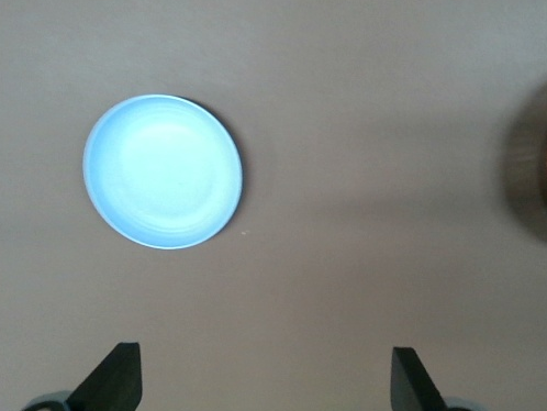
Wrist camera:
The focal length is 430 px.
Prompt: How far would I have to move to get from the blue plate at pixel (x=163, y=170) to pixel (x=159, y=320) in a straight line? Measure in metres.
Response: 0.223 m

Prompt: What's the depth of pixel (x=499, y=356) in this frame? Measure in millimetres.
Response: 611 mm

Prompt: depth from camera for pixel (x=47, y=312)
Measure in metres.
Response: 0.635 m

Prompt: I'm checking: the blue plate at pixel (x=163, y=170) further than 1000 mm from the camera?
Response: no

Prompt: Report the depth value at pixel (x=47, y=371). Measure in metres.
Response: 0.661 m

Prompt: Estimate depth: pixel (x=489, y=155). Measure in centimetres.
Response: 54.1 cm

